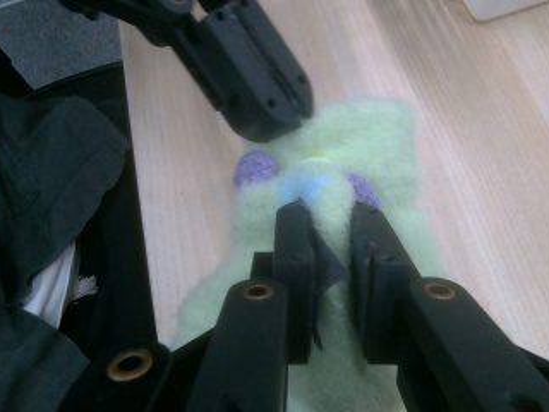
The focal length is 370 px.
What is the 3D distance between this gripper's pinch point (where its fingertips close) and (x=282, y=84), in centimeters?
5.1

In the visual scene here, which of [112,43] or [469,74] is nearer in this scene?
[469,74]

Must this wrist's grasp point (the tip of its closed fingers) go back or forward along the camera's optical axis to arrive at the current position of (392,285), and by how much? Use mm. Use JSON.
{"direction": "back", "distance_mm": 43}

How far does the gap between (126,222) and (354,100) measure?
0.17 metres

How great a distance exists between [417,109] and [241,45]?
0.10 meters

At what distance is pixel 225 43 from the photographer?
112 millimetres

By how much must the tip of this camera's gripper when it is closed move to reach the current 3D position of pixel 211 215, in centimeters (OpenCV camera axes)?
(-4.3, -0.4, 6.2)

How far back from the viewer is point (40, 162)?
0.915ft

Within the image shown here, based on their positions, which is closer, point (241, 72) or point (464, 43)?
point (241, 72)

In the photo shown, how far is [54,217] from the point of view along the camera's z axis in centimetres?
25.5

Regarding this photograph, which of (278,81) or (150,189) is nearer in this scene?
(278,81)

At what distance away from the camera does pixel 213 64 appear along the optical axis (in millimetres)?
117

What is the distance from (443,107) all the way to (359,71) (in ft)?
0.15

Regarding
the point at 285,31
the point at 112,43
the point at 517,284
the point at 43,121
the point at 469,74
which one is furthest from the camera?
the point at 112,43

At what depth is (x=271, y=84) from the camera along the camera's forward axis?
0.12 meters

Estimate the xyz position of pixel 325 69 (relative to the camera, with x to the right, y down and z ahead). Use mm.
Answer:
(26, -69, 188)

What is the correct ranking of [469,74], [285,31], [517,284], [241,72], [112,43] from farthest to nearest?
[112,43] → [285,31] → [469,74] → [517,284] → [241,72]

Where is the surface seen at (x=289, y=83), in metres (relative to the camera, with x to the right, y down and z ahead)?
(0.005, -0.041, 0.124)

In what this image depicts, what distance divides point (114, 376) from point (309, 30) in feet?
0.62

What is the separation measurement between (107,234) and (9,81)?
25.4 centimetres

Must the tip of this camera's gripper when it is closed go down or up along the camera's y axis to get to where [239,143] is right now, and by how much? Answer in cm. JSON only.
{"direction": "up", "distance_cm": 3.9}

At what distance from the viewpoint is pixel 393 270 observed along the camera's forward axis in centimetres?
6.9

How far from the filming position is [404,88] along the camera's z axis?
0.18 m

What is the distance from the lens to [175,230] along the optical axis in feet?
0.57

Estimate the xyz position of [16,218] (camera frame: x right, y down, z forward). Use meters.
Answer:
(-0.176, 0.009, 0.260)

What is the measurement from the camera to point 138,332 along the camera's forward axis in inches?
9.06

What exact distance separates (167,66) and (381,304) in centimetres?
18.1
